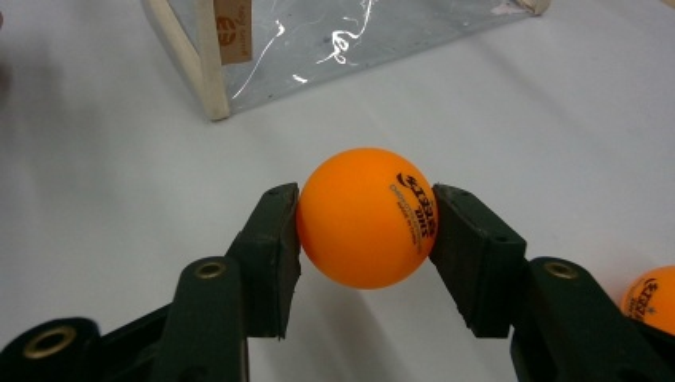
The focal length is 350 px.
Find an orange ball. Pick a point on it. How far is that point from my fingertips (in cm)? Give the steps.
Where the fingertips would meet: pixel (364, 210), depth ≈ 11.2 cm
Orange ball: pixel (366, 212), depth ≈ 7.0 cm
Forward = object depth - fingertip depth = 7.0 - 11.2 = -4.2 cm
Right of the fingertips ≈ -0.3 cm
Down from the fingertips ≈ -0.2 cm
Distance = √(forward² + right² + down²) = √((-4.2)² + (-0.3)² + (-0.2)²) = 4.2 cm
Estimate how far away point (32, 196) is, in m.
0.154
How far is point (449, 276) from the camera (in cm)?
8.2
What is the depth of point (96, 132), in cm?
17.5
